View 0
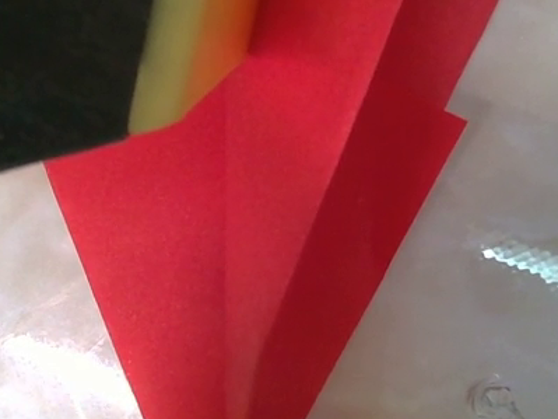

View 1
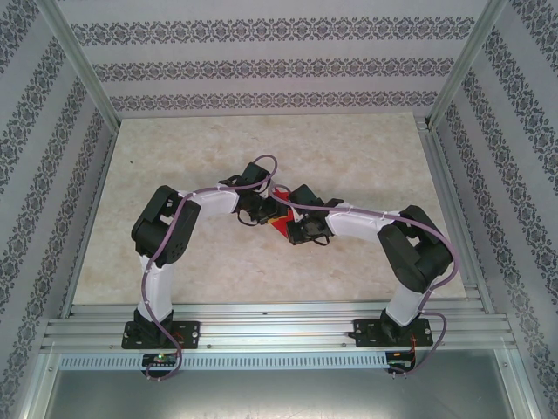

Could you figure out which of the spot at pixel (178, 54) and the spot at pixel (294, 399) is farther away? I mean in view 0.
It's the spot at pixel (294, 399).
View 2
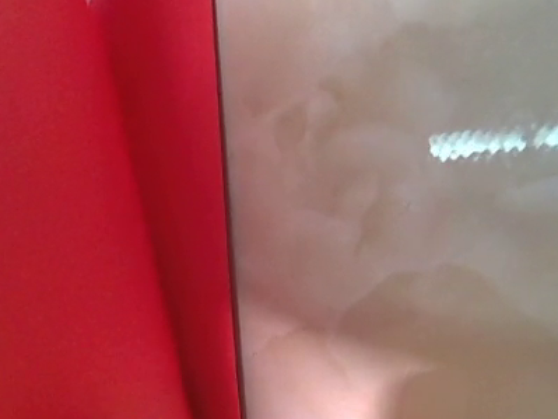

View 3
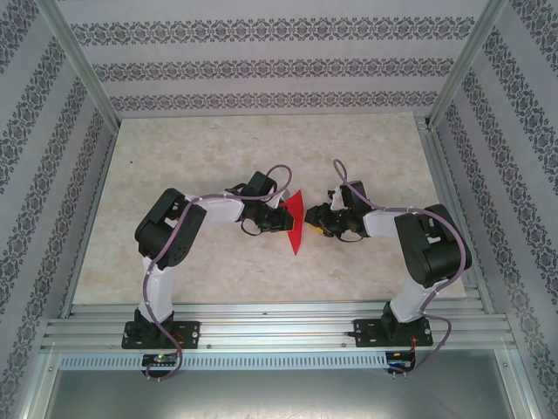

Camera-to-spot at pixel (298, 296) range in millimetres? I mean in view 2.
104 millimetres.
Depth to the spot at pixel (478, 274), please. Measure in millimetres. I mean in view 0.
Depth: 90 millimetres.
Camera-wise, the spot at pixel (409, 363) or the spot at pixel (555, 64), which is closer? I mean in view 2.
I'd say the spot at pixel (555, 64).
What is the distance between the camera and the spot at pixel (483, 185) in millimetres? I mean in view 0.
It's about 89 millimetres away.
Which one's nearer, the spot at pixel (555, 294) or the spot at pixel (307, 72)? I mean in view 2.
The spot at pixel (555, 294) is in front.
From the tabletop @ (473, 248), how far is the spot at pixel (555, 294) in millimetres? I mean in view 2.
Around 12 millimetres.
